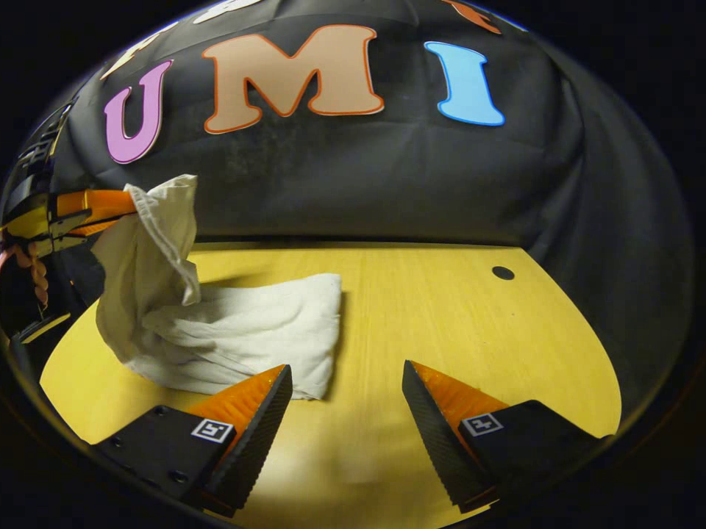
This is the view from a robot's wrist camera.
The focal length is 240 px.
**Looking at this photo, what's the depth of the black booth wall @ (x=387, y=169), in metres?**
The black booth wall @ (x=387, y=169) sits about 0.426 m away.

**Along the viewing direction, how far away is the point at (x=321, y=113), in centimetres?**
35.4 cm or so.

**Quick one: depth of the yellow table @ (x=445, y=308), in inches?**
Depth: 14.0 in.

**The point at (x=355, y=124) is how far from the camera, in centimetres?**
I'd say 37.4 cm.

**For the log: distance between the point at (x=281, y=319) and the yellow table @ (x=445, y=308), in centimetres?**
approx 25.4 cm

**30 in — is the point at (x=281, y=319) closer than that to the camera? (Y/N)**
Y

